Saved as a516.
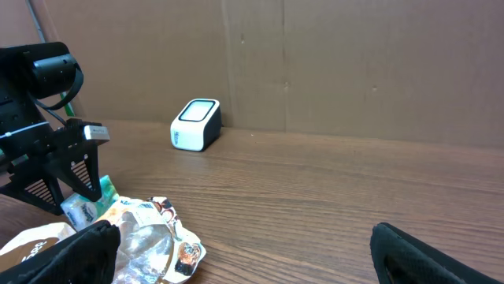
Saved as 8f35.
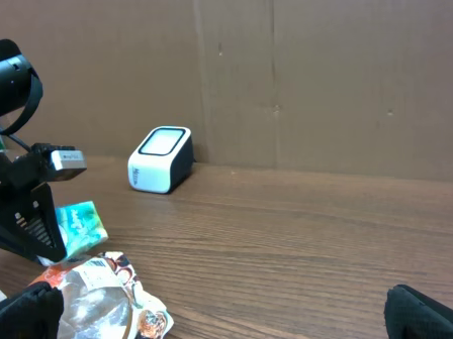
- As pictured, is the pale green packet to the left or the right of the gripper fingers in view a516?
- Left.
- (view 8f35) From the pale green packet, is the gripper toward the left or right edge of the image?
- Right.
